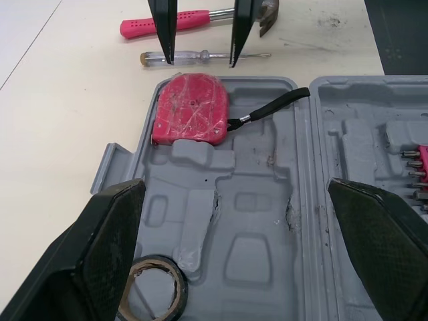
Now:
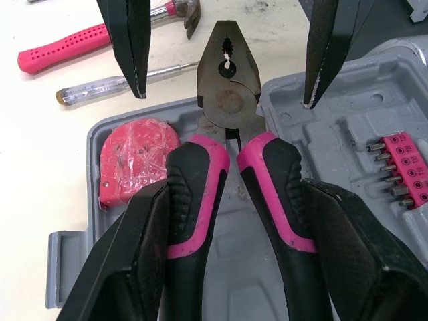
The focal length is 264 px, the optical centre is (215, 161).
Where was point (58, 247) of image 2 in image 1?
[111, 154]
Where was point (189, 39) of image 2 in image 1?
[261, 36]
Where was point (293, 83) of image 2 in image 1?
[343, 83]
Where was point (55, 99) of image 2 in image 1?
[139, 60]
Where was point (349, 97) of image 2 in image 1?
[395, 108]
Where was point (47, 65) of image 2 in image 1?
[141, 34]
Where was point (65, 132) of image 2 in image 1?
[139, 84]
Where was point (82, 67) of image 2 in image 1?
hidden
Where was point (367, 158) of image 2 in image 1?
[398, 161]
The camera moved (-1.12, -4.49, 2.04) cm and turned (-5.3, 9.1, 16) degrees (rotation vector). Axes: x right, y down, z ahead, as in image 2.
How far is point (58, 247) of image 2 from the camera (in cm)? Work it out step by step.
In image 1: (111, 154)
Lens distortion: small
Corrected for the turn = (111, 154) rotated by (5.3, -9.1, -16) degrees = (58, 166)
Shift in y = 166 - 247 = -81 px
Pixels from centre = 166 - 161 = 5 px
Depth = (focal length * move down - pixels from centre * move ahead) / shift = (264 * (-4.49) - 5 * 2.04) / (-81) = (-1185.36 - 10.2) / (-81) = -1195.56 / (-81) = 14.8 cm
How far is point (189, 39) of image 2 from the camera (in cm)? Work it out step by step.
In image 1: (261, 36)
Lens distortion: small
Corrected for the turn = (261, 36) rotated by (5.3, -9.1, -16) degrees = (179, 3)
Shift in y = 3 - 39 = -36 px
Pixels from centre = 3 - 161 = -158 px
Depth = (focal length * move down - pixels from centre * move ahead) / shift = (264 * (-4.49) - (-158) * 2.04) / (-36) = (-1185.36 - (-322.32)) / (-36) = -863.04 / (-36) = 24.0 cm
